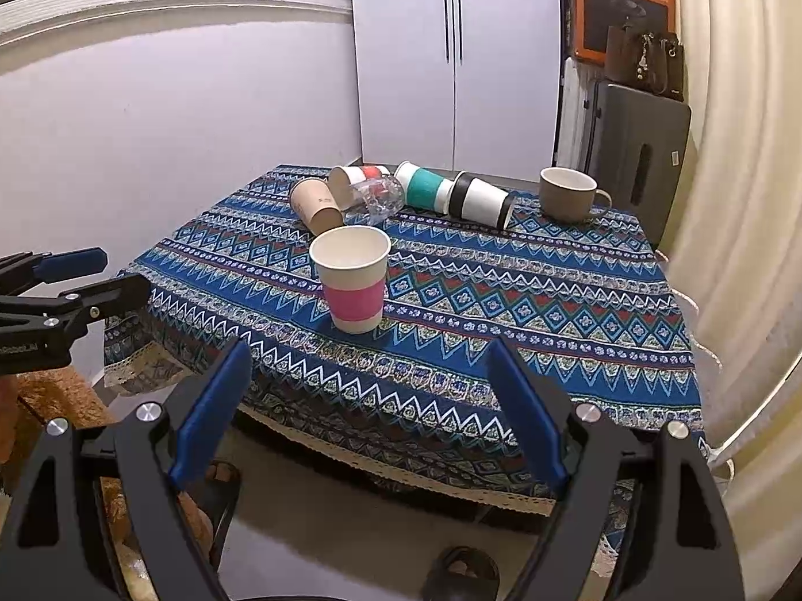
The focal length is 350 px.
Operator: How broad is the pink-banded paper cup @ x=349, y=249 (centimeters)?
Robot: 5.8
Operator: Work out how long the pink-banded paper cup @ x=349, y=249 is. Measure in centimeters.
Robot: 10.8
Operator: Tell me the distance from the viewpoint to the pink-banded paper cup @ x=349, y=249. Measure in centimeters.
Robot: 34.1
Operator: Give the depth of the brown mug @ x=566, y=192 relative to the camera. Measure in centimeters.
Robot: 47.6
